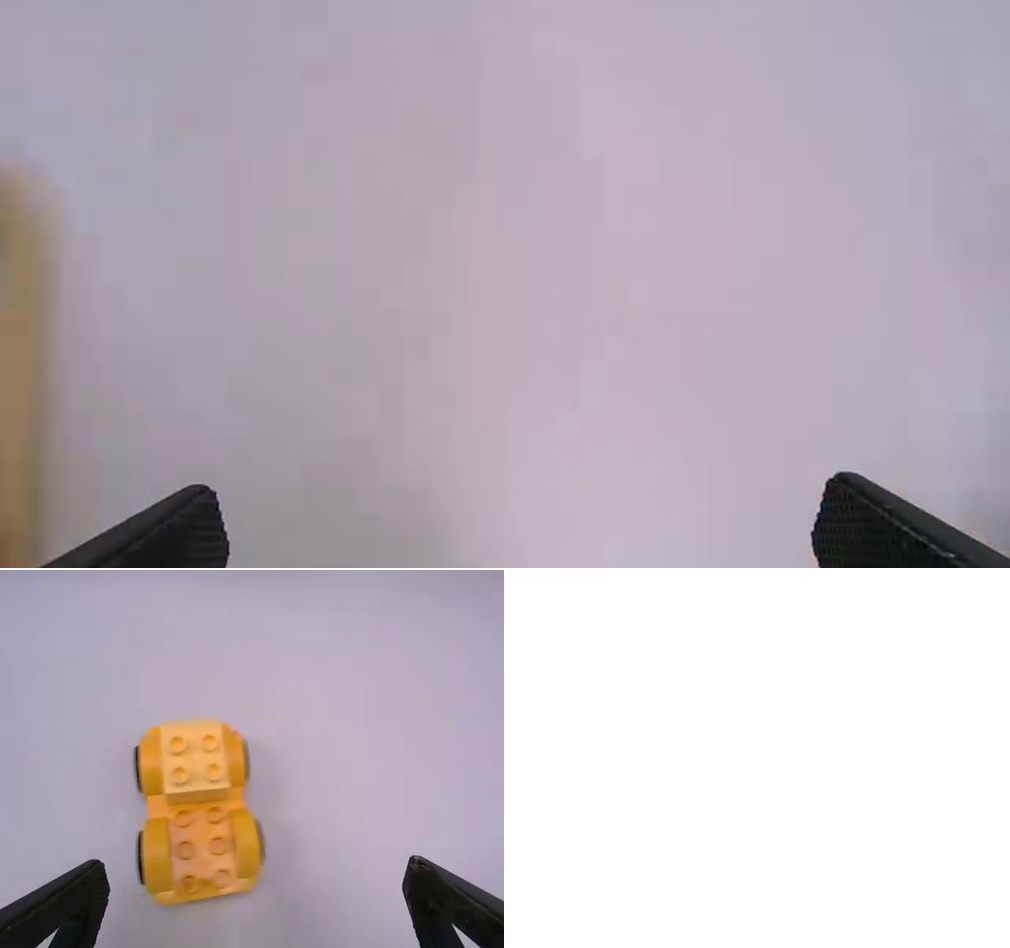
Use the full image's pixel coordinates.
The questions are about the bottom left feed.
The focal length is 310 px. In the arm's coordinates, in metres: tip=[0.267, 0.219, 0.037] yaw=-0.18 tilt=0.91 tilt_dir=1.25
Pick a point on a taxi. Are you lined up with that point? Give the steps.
Taxi: at (199, 813)
Where the gripper would land if it went straight down: (235, 886)
Gap right in the picture ≈ -0.019 m
Gap up in the picture ≈ 0.033 m
Picture right, in the arm's axes = (cos(yaw), sin(yaw)) = (cos(-0.18), sin(-0.18)) = (0.984, -0.179)
Picture up, in the arm's axes = (-sin(yaw), cos(yaw)) = (0.179, 0.984)
Move = gap right × picture right + gap up × picture up = -0.019 × (0.984, -0.179) + 0.033 × (0.179, 0.984) = (-0.013, 0.036) m
New position = tip + move = (0.267, 0.219) + (-0.013, 0.036) = (0.254, 0.255) m
Length of the move = √((-0.013)² + 0.036²) = 0.038 m
Lined up (within 0.02 m)? 0.038 ≥ 0.02, so no
